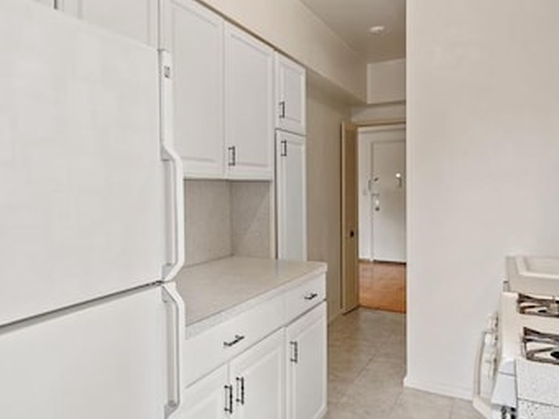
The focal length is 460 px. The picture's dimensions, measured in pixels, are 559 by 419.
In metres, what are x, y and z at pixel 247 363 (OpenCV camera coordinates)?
(-0.14, 0.60, 1.85)

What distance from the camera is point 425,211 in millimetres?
3236

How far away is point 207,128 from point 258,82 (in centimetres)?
67

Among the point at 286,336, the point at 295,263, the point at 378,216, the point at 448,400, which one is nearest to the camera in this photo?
the point at 286,336

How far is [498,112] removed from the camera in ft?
9.99

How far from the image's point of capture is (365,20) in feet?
12.4

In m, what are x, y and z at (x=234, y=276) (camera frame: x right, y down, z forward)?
(-0.24, 0.33, 2.31)

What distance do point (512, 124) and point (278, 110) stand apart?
145 centimetres

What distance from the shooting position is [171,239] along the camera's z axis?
124 cm

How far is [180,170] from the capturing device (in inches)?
48.7

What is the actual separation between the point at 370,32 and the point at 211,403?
3.43 m

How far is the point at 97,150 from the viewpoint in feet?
3.21

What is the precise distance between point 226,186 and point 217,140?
0.69m

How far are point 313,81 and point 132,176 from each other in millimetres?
2968

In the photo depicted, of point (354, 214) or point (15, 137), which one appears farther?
point (354, 214)

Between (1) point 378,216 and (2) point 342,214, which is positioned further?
(1) point 378,216

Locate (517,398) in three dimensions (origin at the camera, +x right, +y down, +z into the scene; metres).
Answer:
(0.57, 0.46, 1.21)

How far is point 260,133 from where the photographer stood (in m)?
2.79

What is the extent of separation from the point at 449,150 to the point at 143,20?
7.14 feet

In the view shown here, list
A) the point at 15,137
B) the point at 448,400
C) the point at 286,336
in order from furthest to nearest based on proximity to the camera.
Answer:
the point at 448,400
the point at 286,336
the point at 15,137

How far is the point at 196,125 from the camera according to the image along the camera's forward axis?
2171 mm

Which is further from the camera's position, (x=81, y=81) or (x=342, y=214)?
(x=342, y=214)

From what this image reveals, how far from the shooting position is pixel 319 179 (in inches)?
169
